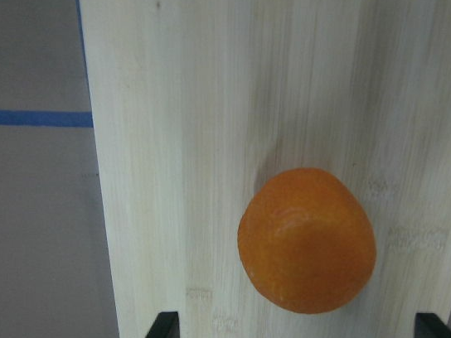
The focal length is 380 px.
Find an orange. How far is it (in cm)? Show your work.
Position in the image: (306, 243)
Edge pixels: (256, 194), (356, 293)
Size in pixels = √((356 - 256)² + (293 - 194)²) = 141 px
Physical size ≈ 7.3 cm
Depth = focal length × physical size / size in pixels = 380 × 7.3 / 141 = 19.7 cm
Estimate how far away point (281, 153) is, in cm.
23.5
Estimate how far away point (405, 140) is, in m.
0.23
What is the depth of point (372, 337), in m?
0.29
